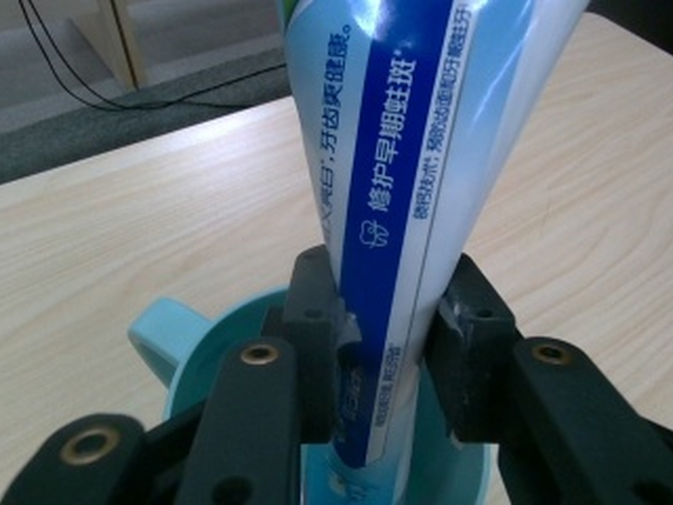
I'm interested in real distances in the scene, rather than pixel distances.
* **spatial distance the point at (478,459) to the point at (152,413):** 165 mm.
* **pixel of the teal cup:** (207,348)
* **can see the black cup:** No.
